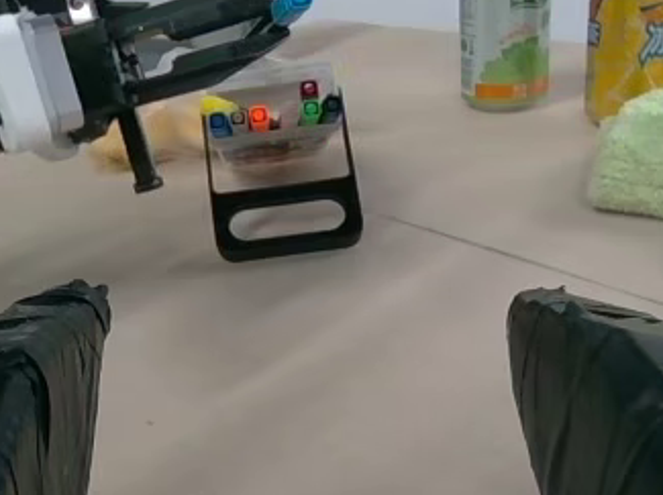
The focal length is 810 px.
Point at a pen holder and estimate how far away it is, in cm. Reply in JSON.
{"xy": [294, 163], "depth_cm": 42.2}
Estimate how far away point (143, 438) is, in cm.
29.7
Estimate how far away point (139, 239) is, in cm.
46.2
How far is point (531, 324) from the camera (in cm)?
9.6
